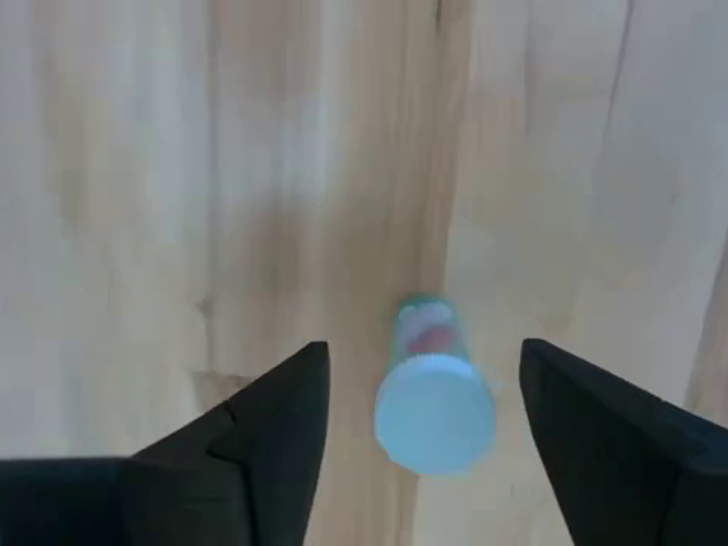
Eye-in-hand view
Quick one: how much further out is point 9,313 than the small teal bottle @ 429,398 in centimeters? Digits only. 7.1
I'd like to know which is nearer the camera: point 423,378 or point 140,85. point 423,378
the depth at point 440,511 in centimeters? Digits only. 17.9
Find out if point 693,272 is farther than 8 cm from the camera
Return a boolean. true
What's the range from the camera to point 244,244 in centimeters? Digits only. 16.1
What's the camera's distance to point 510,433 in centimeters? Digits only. 17.0
